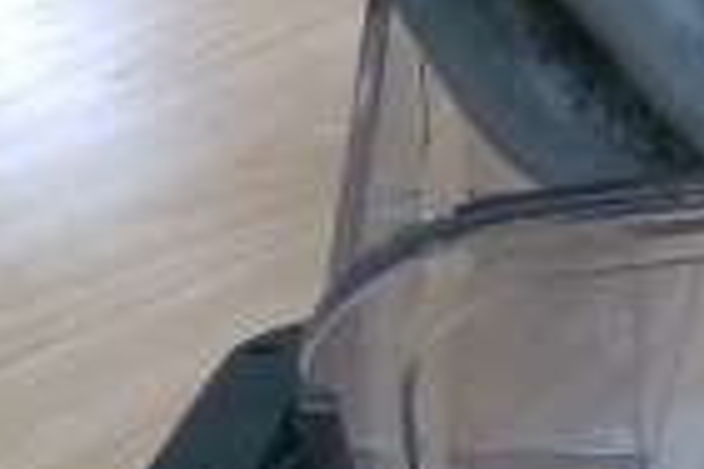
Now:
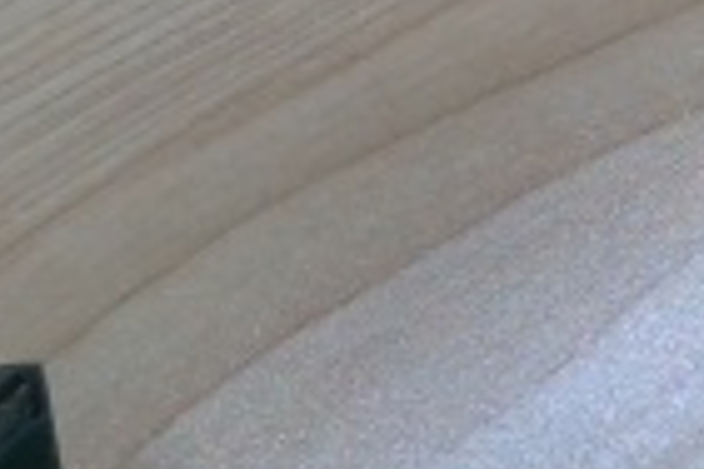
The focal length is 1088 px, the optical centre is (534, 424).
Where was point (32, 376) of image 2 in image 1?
on the gripper
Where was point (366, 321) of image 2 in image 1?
out of view
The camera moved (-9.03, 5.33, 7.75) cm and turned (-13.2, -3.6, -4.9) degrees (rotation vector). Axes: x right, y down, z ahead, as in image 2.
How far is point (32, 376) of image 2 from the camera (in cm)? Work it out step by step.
Match in image 1: it moves with the camera, so can't triangulate
Depth ≈ 8.2 cm
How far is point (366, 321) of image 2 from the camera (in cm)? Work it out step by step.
Match in image 1: out of view, so can't triangulate
Depth ≈ 10.7 cm
